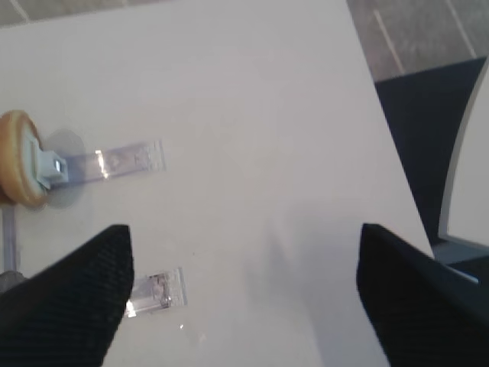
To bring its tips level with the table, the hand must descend 28.8 centimetres.
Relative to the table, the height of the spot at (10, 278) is 6.4 centimetres.
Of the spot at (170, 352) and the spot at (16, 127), the spot at (16, 127) is higher.
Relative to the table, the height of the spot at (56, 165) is 3.0 centimetres.
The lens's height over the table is 41.3 centimetres.
